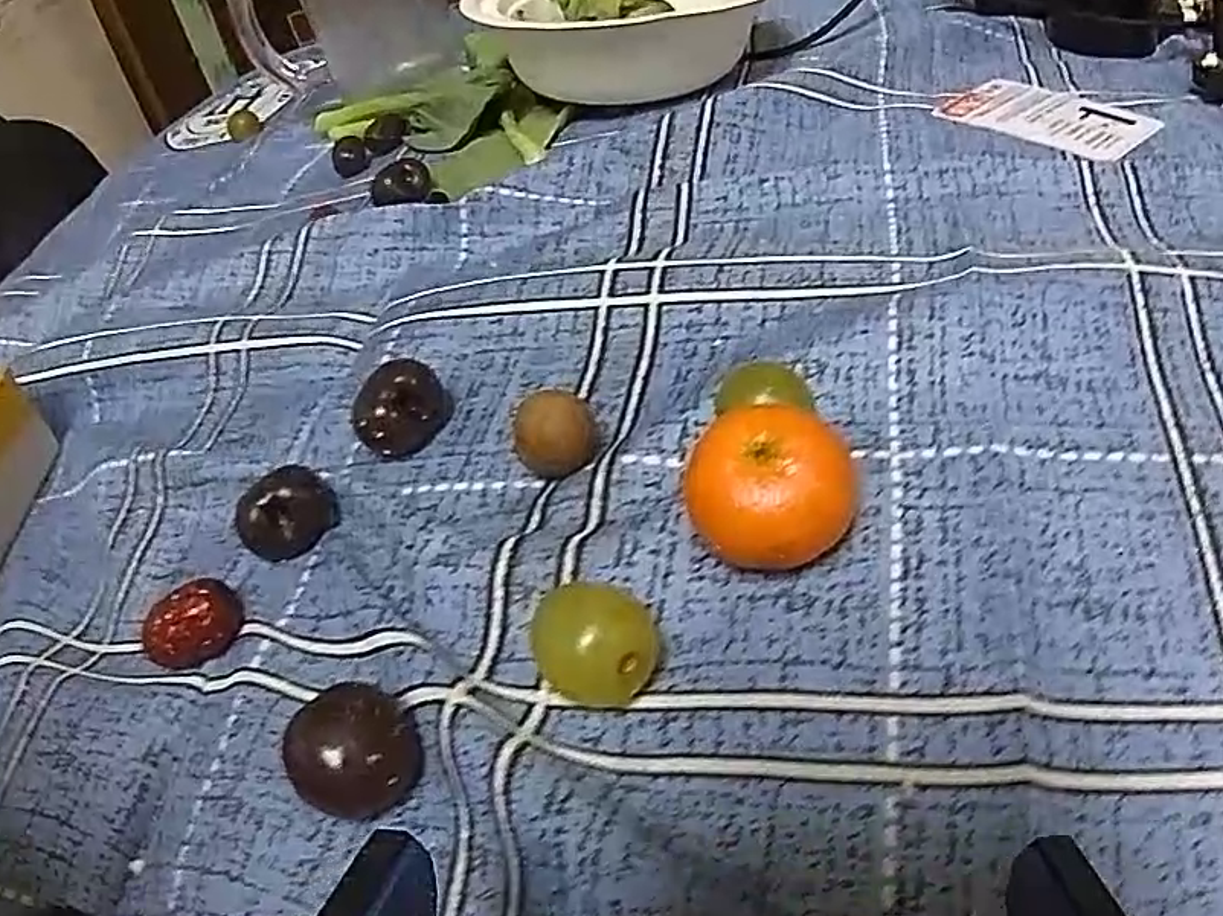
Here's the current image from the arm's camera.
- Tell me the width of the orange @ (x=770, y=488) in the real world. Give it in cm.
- ~3.5 centimetres
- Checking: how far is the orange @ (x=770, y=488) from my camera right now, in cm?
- ~18.4 centimetres
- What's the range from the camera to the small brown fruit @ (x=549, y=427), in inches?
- ~8.8 inches
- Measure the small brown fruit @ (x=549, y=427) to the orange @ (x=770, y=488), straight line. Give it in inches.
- ~2.7 inches
